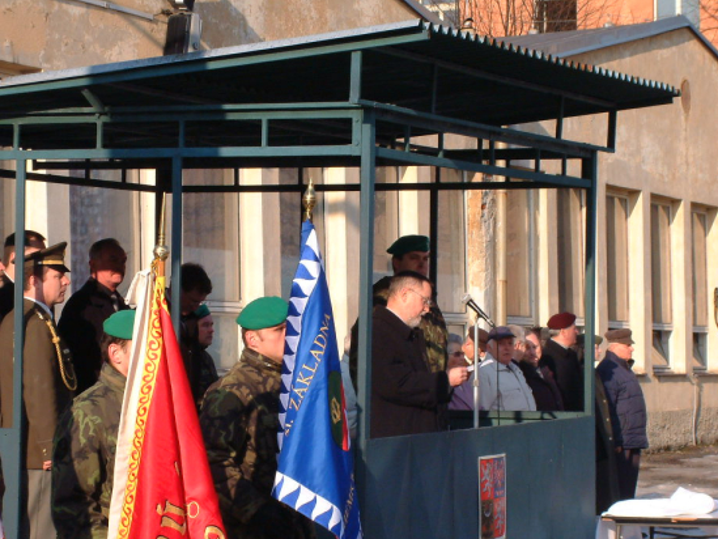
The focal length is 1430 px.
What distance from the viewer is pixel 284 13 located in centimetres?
1337

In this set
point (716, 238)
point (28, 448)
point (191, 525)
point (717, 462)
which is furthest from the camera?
point (716, 238)

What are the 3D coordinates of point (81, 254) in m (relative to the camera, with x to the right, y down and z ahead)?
(-2.17, -0.12, 11.23)

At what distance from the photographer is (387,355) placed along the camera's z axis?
22.5 ft

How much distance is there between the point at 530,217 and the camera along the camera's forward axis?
17918 millimetres

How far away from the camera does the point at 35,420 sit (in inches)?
259

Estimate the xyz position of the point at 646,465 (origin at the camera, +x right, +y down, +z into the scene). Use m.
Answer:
(3.62, 2.46, 17.92)

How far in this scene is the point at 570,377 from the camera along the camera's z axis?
405 inches

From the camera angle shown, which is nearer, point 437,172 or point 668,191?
point 437,172

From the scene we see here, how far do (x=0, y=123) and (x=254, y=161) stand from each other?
154cm

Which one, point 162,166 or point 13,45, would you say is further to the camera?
point 13,45

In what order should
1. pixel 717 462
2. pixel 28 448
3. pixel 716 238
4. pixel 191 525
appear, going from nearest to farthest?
pixel 191 525
pixel 28 448
pixel 717 462
pixel 716 238

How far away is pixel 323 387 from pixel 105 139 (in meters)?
2.94

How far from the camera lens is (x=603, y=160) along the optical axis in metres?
18.8

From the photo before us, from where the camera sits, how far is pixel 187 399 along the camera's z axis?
5138mm

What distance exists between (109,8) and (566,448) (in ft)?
18.2

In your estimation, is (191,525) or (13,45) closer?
(191,525)

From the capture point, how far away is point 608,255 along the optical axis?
1981 centimetres

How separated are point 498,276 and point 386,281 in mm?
9635

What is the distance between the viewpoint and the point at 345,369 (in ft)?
23.9

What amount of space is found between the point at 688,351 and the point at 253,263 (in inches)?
409

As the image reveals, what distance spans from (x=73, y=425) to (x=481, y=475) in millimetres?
2325

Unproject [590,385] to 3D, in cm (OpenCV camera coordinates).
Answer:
(134, 67, 828)
